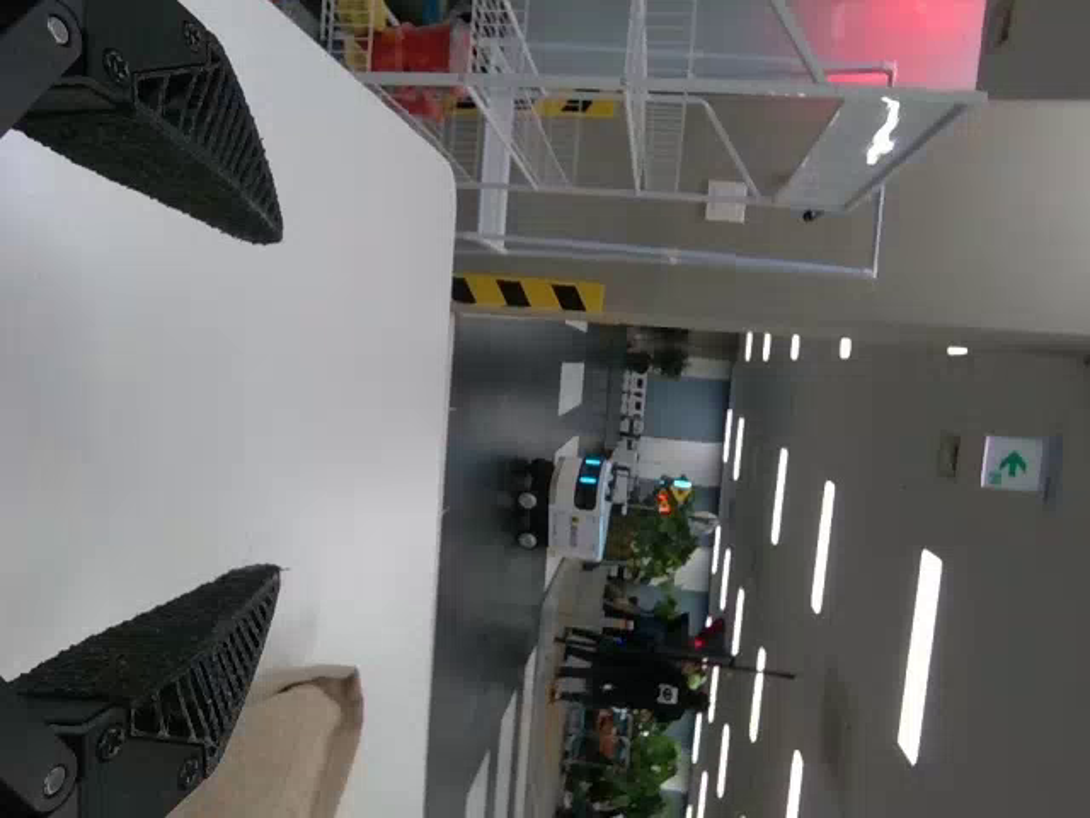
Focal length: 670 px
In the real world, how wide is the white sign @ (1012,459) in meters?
Approx. 0.24 metres.
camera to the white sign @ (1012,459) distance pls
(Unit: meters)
Approx. 2.84 metres.
